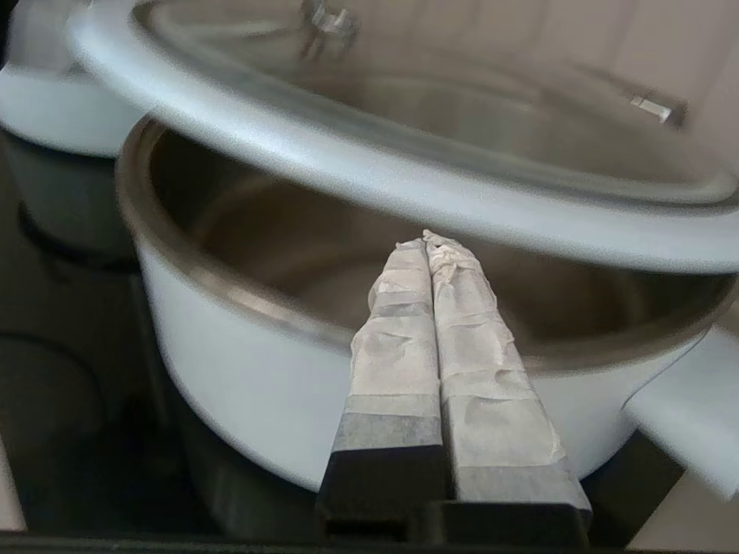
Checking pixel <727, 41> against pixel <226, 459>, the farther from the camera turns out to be pixel <727, 41>.
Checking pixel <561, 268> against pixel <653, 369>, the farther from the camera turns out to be pixel <561, 268>.
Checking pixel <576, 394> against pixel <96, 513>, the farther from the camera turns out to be pixel <96, 513>.
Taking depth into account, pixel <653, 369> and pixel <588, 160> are 18.4 cm apart.
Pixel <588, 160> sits 32.1 cm from the camera.
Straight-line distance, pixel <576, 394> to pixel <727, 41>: 30.3 cm.
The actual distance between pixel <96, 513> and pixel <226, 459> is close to 5.7 cm.
